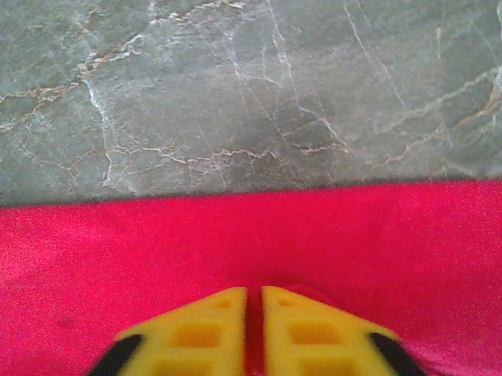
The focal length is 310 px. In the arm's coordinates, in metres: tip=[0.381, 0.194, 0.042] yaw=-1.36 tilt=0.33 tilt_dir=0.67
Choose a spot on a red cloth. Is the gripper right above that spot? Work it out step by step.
Red cloth: pixel (403, 256)
Where the gripper would land: (261, 279)
Offset right in the picture ≈ 0.047 m
Offset up in the picture ≈ 0.011 m
Picture right, in the arm's axes = (cos(yaw), sin(yaw)) = (cos(-1.36), sin(-1.36)) = (0.209, -0.978)
Picture up, in the arm's axes = (-sin(yaw), cos(yaw)) = (0.978, 0.209)
Move = offset right × picture right + offset up × picture up = 0.047 × (0.209, -0.978) + 0.011 × (0.978, 0.209) = (0.021, -0.044) m
Goal = tip + move = (0.381, 0.194) + (0.021, -0.044) = (0.402, 0.150) m
Distance to move = √(0.021² + (-0.044)²) = 0.049 m
Lined up (within 0.02 m)? 0.049 ≥ 0.02, so no
